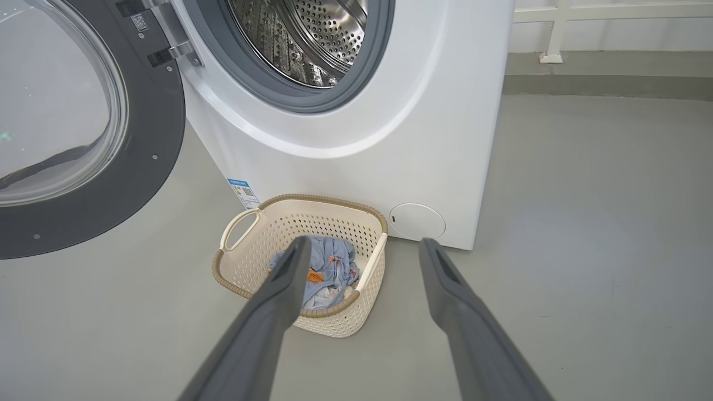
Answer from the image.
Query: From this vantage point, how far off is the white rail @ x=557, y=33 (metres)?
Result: about 0.820 metres
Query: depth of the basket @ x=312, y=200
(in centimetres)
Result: about 54.1 centimetres
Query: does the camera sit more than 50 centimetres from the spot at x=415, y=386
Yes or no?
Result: no
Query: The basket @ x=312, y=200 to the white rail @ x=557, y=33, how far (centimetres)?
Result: about 92.0 centimetres
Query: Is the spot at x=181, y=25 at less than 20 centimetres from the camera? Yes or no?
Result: no
